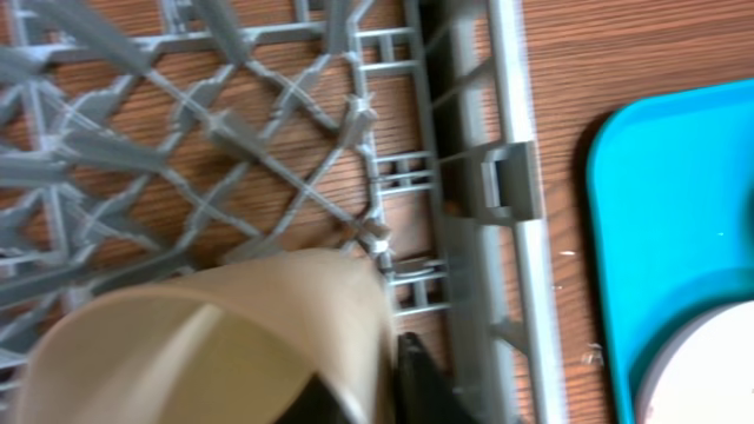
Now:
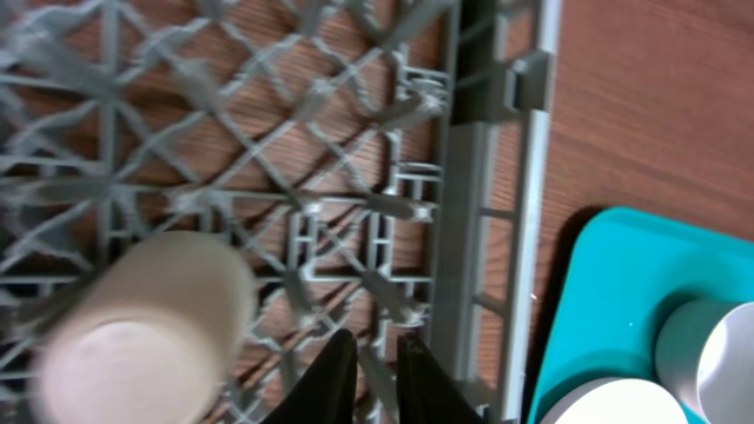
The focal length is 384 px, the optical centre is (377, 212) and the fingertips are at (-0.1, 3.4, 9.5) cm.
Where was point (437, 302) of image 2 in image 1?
[456, 299]
